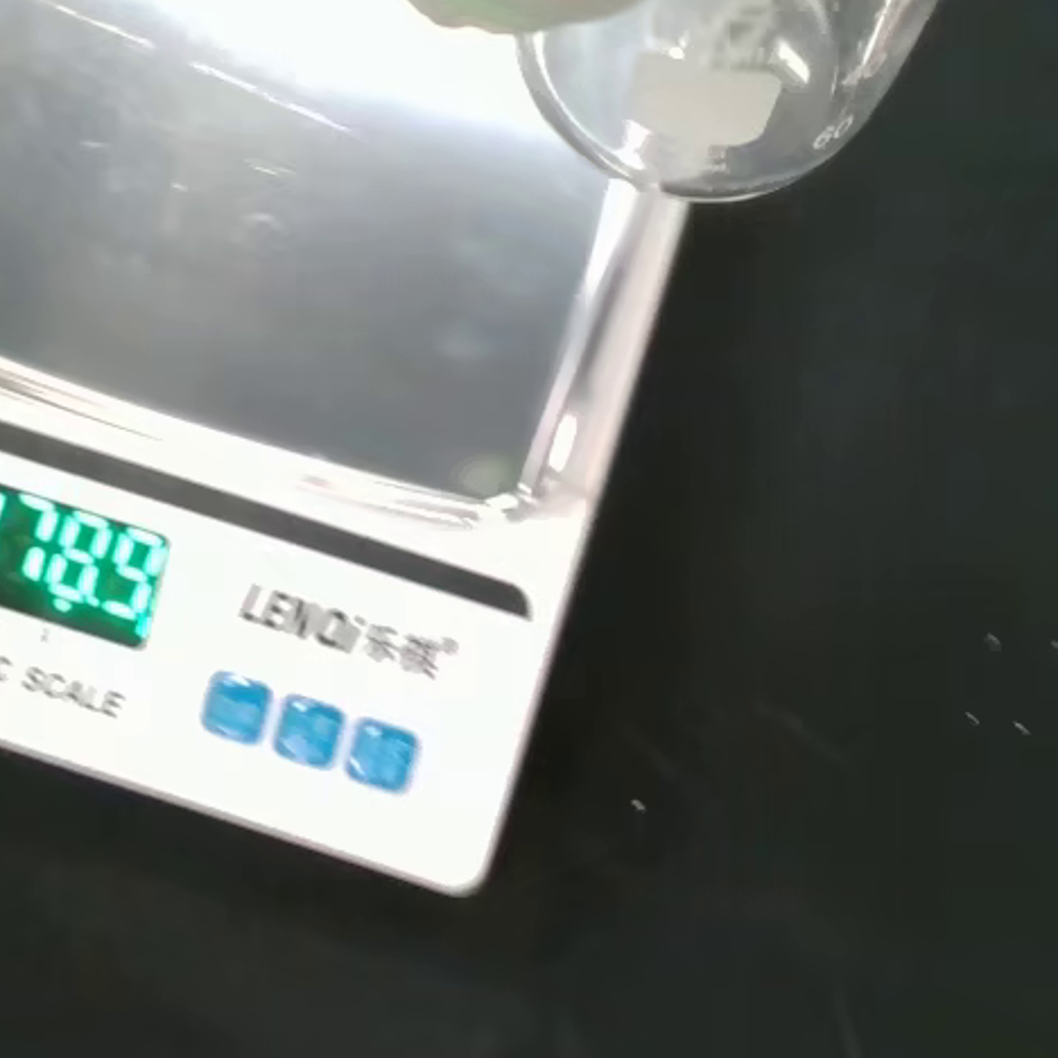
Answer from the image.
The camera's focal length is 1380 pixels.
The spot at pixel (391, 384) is 6.8 cm above the table.
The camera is 32.2 cm above the table.
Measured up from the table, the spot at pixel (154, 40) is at 6.5 cm.
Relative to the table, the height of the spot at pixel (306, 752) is 2.7 cm.
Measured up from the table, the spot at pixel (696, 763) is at 0.0 cm.
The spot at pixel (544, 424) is 7.0 cm above the table.
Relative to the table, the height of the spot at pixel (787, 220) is 0.0 cm.
